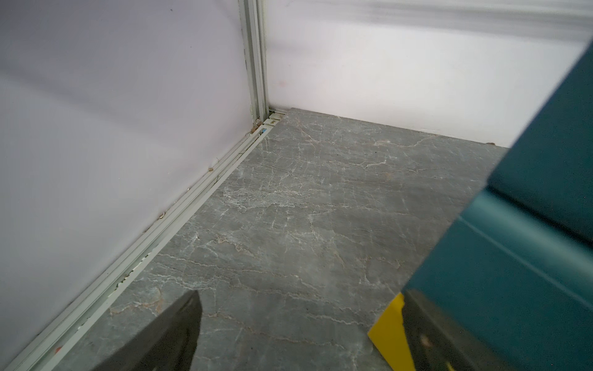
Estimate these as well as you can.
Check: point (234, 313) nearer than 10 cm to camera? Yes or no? No
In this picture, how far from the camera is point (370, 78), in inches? Roughly 16.1 in.
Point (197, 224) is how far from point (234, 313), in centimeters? Roughly 10.8 cm in a straight line.
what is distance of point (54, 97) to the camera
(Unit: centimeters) Around 17.2 cm.
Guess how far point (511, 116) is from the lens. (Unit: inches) It's about 14.5 in away.
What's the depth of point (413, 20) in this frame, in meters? Approximately 0.344 m.
